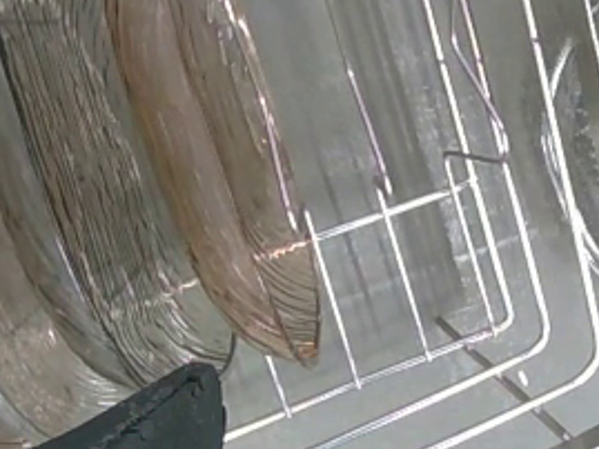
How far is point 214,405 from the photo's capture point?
0.483 ft

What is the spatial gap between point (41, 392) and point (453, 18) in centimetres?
22.5

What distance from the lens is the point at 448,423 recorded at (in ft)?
1.260

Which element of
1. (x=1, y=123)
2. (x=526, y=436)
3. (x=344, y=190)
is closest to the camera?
(x=1, y=123)

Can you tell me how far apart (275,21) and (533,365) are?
7.48 inches

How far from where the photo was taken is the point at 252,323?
0.737 feet

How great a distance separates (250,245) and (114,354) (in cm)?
4.1

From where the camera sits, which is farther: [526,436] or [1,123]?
[526,436]

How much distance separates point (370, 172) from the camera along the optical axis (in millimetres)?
361

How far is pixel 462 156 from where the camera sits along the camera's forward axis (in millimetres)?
367

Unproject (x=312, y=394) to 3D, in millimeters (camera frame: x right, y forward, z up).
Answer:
(6, 366, -72)

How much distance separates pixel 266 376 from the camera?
0.361 meters

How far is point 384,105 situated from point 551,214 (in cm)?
9.2

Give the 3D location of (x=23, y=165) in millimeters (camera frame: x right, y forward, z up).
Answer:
(-58, 198, 12)

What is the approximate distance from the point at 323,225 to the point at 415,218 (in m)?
0.040

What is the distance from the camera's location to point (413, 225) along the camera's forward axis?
1.205ft

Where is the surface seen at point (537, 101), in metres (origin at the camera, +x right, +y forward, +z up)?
(0.104, 0.373, 0.054)

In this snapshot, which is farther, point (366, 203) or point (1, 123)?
point (366, 203)

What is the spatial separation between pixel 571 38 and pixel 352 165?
114mm

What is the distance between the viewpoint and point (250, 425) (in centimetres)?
36.3

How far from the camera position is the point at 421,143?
36.4 cm

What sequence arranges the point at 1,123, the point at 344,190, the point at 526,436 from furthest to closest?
the point at 526,436, the point at 344,190, the point at 1,123
